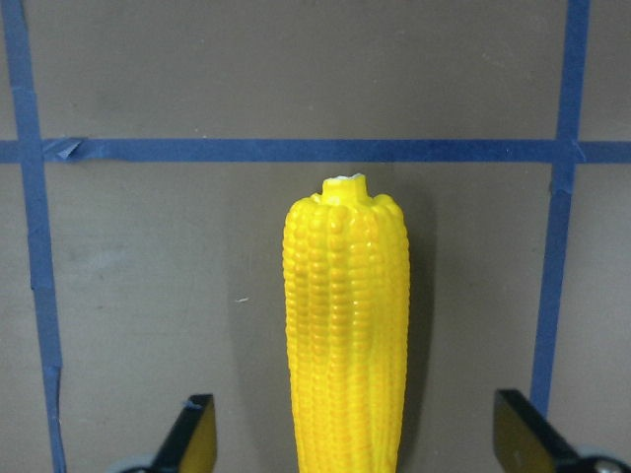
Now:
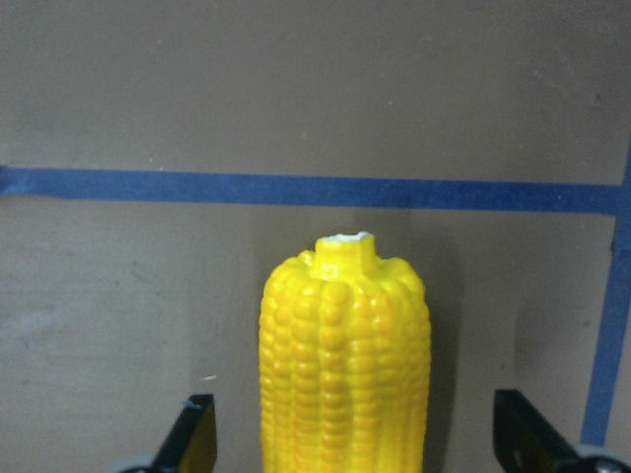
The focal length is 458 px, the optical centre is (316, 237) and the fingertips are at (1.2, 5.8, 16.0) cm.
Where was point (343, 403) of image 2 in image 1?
[346, 290]
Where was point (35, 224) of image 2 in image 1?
[108, 181]
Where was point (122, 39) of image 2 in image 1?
[174, 39]
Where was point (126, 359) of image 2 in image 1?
[178, 286]
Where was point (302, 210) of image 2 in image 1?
[311, 165]
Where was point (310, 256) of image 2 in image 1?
[318, 197]
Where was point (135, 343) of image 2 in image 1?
[185, 273]
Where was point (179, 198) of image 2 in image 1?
[218, 159]
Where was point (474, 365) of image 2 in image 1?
[448, 284]
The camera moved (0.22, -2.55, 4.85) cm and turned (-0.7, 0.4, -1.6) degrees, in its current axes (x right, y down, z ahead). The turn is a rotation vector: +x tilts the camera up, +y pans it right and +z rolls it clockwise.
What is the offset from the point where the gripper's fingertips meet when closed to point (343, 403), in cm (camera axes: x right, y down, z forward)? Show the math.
In image 1: (346, 290)
Lens distortion: small
Corrected for the turn = (346, 290) rotated by (0.7, -0.4, 1.6) degrees = (341, 285)
Parallax in y = 285 - 403 = -118 px
Pixels from centre = 285 - 237 = 48 px
Depth = (focal length · move down - pixels from centre · move ahead) / parallax = (458 · (-2.55) - 48 · 4.85) / (-118) = (-1167.9 - 232.8) / (-118) = -1400.7 / (-118) = 11.9 cm
Right of the camera = (x - centre x) · depth / focal length = (343 - 316) · 11.9 / 458 = 0.7 cm
Down from the camera = (y - centre y) · depth / focal length = (403 - 237) · 11.9 / 458 = 4.3 cm
From the fingertips = (right, down, depth) - fingertips = (0.7, 4.3, 11.9) - (1.2, 5.8, 16.0) = (-0.5, -1.5, -4.1) cm
Between the fingers? no
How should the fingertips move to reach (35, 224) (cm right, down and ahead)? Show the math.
In image 1: (108, 181)
Lens distortion: small
Corrected for the turn = (108, 181) rotated by (0.7, -0.4, 1.6) degrees = (106, 169)
Parallax in x = 106 - 35 = 71 px
Pixels from centre = 106 - 316 = -210 px
Depth = (focal length · move right - pixels from centre · move ahead) / parallax = (458 · 0.22 - (-210) · 4.85) / 71 = (100.76 - (-1018.5)) / 71 = 1119.26 / 71 = 15.8 cm
Right of the camera = (x - centre x) · depth / focal length = (35 - 316) · 15.8 / 458 = -9.7 cm
Down from the camera = (y - centre y) · depth / focal length = (224 - 237) · 15.8 / 458 = -0.4 cm
From the fingertips = (right, down, depth) - fingertips = (-9.7, -0.4, 15.8) - (1.2, 5.8, 16.0) = (-10.9, -6.2, -0.2) cm
Between the fingers? no
